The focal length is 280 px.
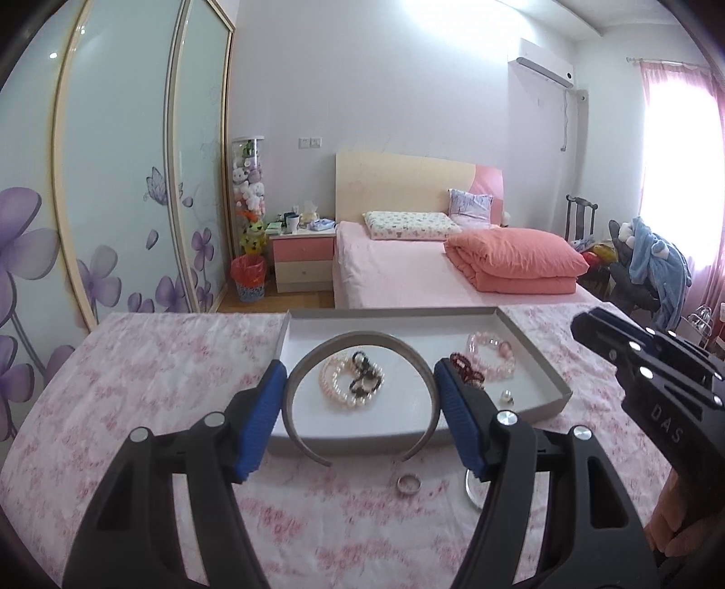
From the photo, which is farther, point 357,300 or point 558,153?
point 558,153

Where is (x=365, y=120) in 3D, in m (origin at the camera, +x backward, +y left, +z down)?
(-1.877, -0.032, -1.372)

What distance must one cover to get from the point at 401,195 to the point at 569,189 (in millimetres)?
2091

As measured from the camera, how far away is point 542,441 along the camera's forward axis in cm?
6.4

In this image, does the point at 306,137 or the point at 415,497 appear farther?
the point at 306,137

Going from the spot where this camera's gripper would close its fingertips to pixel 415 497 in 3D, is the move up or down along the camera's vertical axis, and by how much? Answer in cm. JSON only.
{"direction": "down", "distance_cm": 13.4}

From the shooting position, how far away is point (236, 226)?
1917 mm

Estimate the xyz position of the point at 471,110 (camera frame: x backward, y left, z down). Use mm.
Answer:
(-1891, -957, -1612)

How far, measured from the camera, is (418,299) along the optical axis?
1.142 meters

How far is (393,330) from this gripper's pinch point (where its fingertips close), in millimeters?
270

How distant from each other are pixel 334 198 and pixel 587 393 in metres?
2.142

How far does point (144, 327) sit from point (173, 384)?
0.177m

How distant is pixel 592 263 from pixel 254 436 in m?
2.547

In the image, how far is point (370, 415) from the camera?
266mm

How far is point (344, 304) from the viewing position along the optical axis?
53.02 inches

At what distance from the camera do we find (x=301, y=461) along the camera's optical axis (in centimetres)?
21.4

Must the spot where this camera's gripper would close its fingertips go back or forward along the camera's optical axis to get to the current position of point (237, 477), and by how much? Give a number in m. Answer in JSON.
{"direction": "back", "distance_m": 0.071}

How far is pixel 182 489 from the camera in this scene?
0.163m

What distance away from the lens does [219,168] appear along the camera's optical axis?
175.5cm

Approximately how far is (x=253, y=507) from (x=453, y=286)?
4.065 feet

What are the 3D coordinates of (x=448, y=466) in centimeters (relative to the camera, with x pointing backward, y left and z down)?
(-21.1, -7.9, 15.6)

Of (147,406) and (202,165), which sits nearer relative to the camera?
(147,406)

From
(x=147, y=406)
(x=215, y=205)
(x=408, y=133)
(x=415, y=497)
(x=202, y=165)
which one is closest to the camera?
(x=415, y=497)

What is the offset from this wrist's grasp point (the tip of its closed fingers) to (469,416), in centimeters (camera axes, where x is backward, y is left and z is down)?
(5.2, -3.5, 0.4)

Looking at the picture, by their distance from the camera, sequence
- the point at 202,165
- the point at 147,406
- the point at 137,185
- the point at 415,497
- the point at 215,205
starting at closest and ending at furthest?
1. the point at 415,497
2. the point at 147,406
3. the point at 137,185
4. the point at 202,165
5. the point at 215,205

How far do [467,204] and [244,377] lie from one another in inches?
86.59

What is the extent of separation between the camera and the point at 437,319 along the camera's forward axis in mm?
407
